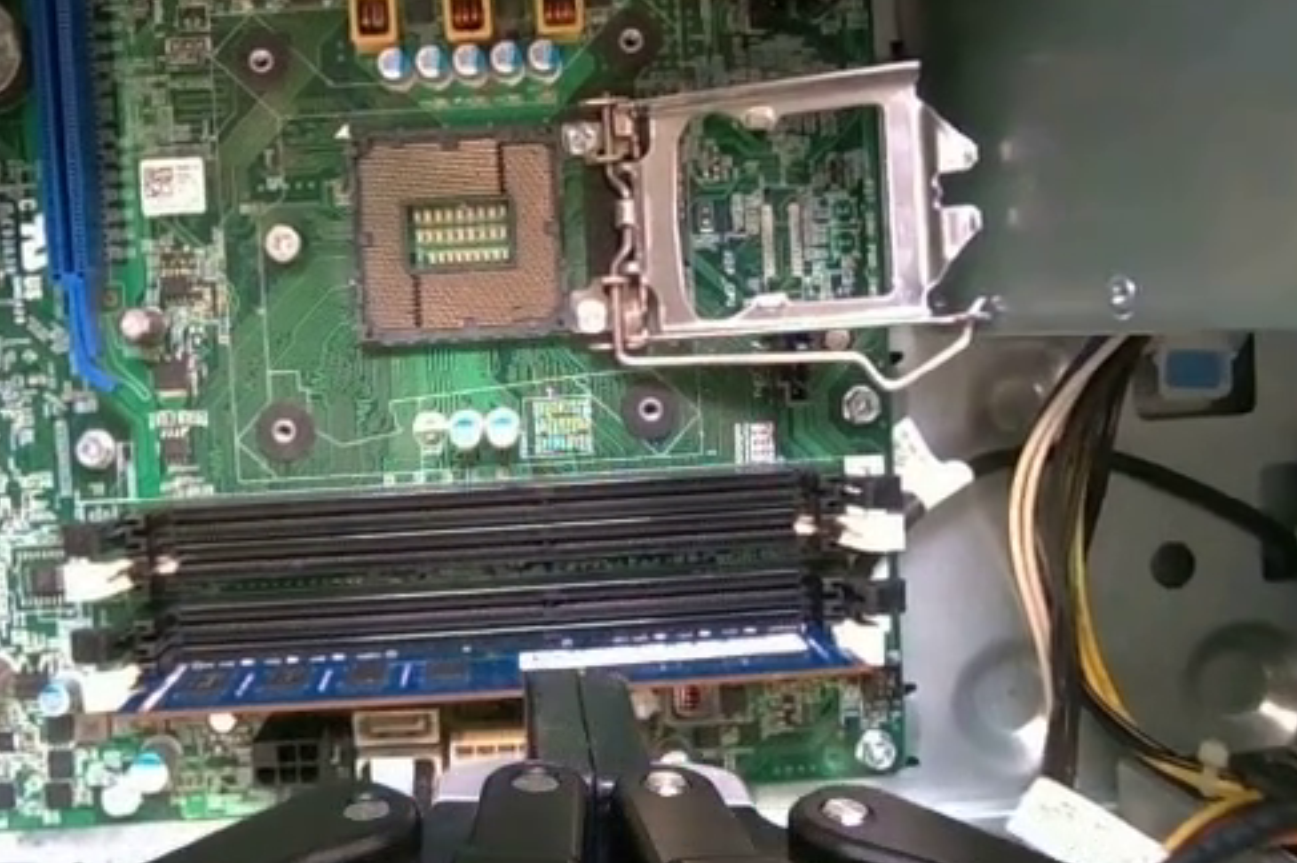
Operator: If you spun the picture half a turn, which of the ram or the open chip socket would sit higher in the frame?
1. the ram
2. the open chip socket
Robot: 1
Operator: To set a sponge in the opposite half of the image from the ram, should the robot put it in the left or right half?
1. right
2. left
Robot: 1
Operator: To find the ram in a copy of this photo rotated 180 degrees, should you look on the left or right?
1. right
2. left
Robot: 1
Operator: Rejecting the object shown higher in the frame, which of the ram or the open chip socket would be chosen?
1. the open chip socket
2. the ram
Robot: 2
